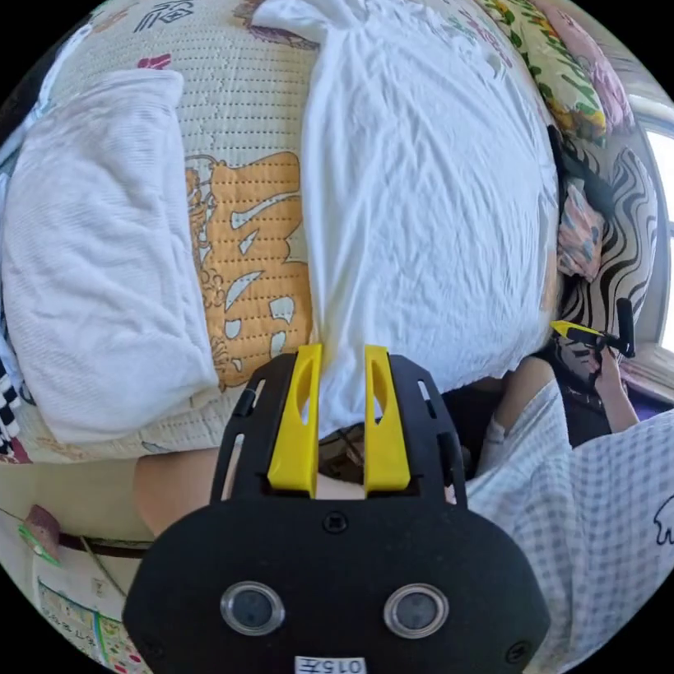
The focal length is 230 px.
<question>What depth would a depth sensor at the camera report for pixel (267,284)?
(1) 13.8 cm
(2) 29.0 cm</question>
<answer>(1) 13.8 cm</answer>
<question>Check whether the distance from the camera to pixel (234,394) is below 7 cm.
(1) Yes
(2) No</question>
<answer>(2) No</answer>
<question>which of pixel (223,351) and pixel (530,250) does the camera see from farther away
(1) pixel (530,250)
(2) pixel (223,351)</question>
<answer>(1) pixel (530,250)</answer>
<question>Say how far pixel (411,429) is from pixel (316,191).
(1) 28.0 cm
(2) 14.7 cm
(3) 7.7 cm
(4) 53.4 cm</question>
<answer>(2) 14.7 cm</answer>
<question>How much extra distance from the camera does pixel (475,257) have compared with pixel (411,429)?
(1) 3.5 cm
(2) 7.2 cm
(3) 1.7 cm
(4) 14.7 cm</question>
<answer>(4) 14.7 cm</answer>
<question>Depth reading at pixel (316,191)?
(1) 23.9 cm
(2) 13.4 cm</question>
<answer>(2) 13.4 cm</answer>
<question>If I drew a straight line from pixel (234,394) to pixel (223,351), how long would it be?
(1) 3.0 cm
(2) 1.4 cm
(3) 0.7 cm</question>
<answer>(1) 3.0 cm</answer>
